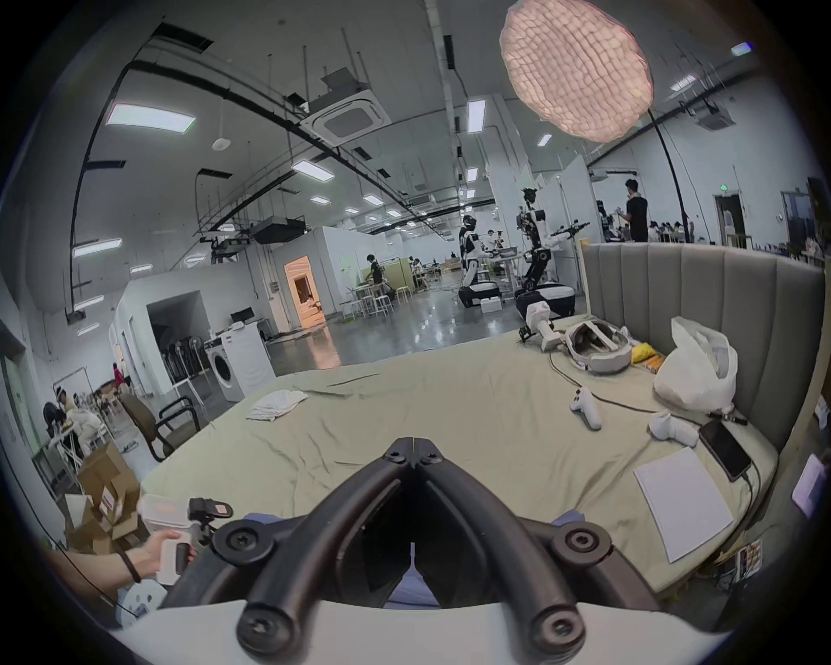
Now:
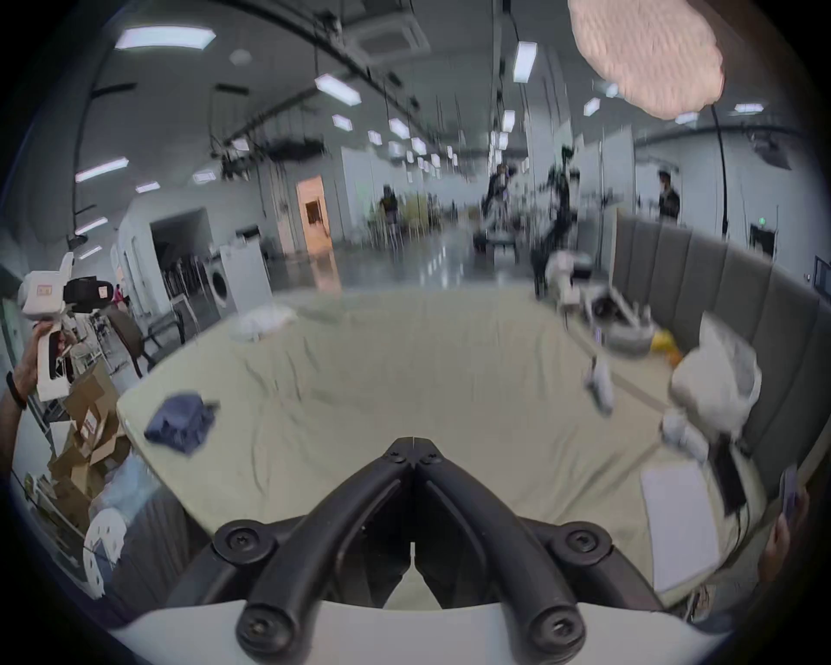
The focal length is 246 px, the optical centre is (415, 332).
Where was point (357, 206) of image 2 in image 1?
[344, 278]
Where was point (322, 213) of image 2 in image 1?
[311, 288]
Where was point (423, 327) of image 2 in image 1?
[425, 391]
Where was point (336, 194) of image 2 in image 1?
[323, 268]
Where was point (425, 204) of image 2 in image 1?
[408, 267]
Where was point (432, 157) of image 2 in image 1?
[407, 221]
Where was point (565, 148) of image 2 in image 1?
[527, 190]
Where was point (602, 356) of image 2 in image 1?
[585, 385]
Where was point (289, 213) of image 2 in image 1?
[280, 292]
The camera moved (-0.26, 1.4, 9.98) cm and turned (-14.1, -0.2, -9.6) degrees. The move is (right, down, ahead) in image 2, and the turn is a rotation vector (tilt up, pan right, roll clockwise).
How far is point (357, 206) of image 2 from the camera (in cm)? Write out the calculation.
Same point in image 1: (344, 278)
Lens distortion: too large to triangulate
Depth ≈ 685.8 cm
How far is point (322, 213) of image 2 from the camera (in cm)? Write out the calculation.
Same point in image 1: (311, 288)
Lens distortion: too large to triangulate
Depth ≈ 684.7 cm
